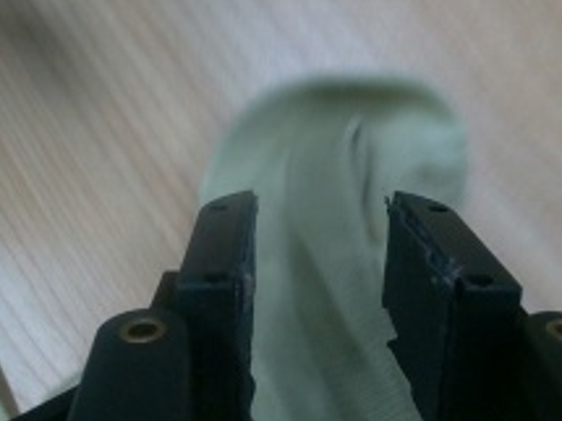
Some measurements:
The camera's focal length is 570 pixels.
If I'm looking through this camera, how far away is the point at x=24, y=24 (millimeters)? Approx. 158 millimeters.
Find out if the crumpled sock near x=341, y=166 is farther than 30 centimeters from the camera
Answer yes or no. No.
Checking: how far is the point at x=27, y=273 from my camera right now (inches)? Approx. 5.3 inches.
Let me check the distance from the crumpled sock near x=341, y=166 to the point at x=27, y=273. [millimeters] Approx. 81 millimeters.
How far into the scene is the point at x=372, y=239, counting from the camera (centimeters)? Approx. 13.8 centimeters.
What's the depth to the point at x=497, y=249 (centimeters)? Approx. 14.2 centimeters.
